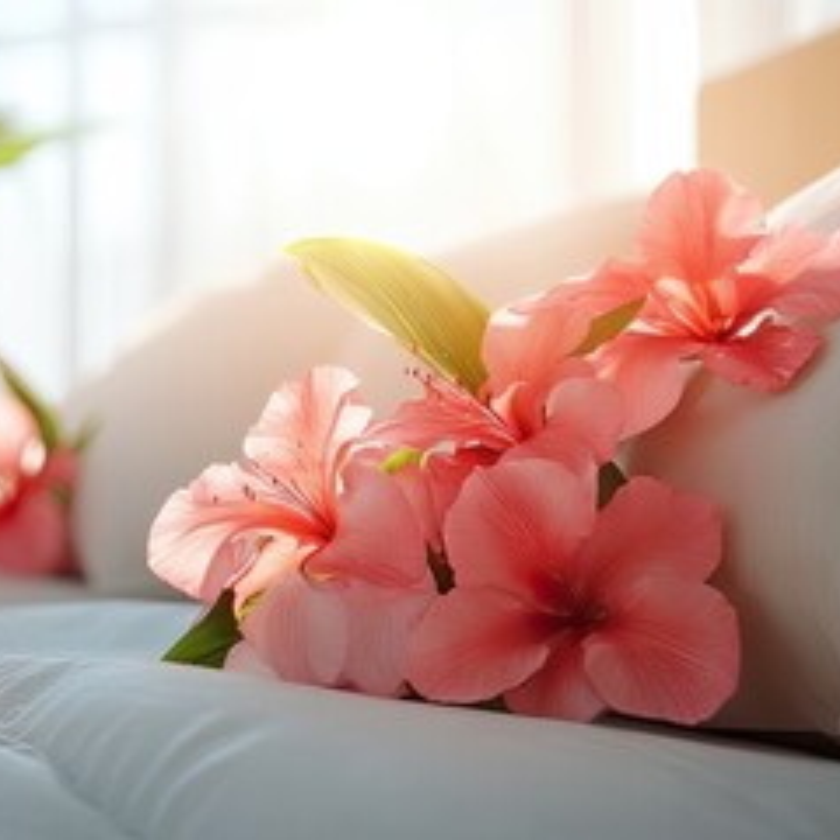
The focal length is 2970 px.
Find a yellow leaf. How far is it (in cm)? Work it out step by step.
Location: (404, 302)
Opposite edges: (306, 239), (484, 365)
Apparent size = √((484 − 306)² + (365 − 239)²) = 218 px
Physical size ≈ 8.4 cm
Distance = focal length × physical size / apparent size = 2970 × 8.4 / 218 = 114.4 cm
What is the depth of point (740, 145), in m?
1.701
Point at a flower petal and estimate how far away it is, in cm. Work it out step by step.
Location: (215, 530)
Opposite edges: (155, 572), (264, 491)
Apparent size = √((264 − 155)² + (572 − 491)²) = 136 px
Physical size ≈ 5.2 cm
Distance = focal length × physical size / apparent size = 2970 × 5.2 / 136 = 113.6 cm
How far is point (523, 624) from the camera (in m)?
1.056
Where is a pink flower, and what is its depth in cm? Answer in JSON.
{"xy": [719, 295], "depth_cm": 108.0}
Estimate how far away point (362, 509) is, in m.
1.079
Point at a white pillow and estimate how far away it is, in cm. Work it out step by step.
Location: (264, 351)
Opposite edges: (75, 498), (635, 197)
Apparent size = √((635 − 75)² + (498 − 197)²) = 636 px
Physical size ≈ 36.9 cm
Distance = focal length × physical size / apparent size = 2970 × 36.9 / 636 = 172.3 cm
